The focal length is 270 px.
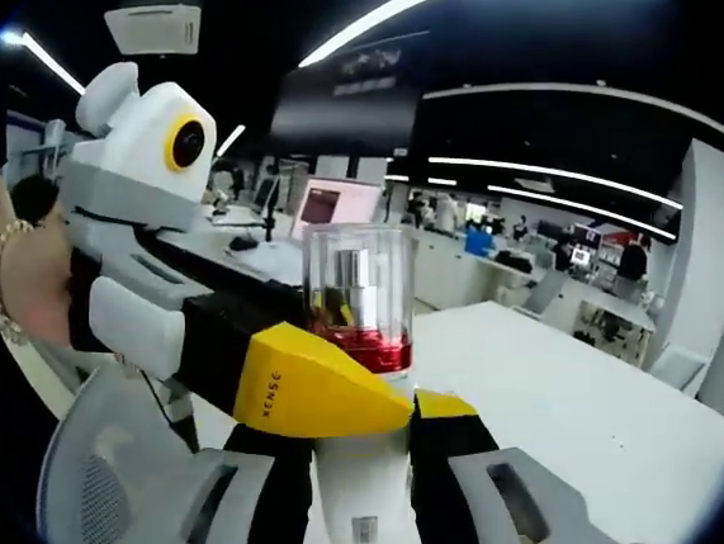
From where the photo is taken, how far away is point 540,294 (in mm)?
1786

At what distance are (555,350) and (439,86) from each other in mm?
3233

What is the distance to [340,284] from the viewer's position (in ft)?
0.269

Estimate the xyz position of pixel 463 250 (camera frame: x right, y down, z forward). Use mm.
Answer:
(1145, -244, 2880)

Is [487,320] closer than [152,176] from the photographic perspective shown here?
No

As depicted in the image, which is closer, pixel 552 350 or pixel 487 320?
pixel 552 350

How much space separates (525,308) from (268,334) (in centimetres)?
223.2

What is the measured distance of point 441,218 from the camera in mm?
4777

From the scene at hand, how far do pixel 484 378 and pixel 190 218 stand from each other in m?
0.618

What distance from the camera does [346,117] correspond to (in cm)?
61.1

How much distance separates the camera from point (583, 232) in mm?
3666

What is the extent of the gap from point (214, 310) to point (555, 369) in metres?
0.824

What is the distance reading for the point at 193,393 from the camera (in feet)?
1.119

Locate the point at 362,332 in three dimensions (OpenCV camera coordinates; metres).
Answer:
(0.000, 0.019, 0.081)

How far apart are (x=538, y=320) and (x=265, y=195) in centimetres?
192.7

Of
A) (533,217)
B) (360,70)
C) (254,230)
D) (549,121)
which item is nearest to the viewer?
(360,70)

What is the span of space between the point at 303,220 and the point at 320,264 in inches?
32.56

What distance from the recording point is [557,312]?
1.773 meters

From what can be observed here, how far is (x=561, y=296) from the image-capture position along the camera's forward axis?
178.5cm

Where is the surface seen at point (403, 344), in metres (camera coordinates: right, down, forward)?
(0.013, 0.023, 0.083)

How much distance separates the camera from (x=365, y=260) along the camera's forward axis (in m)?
0.082

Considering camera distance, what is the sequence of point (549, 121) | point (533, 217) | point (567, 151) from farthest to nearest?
point (533, 217), point (567, 151), point (549, 121)

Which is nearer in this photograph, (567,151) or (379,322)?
(379,322)
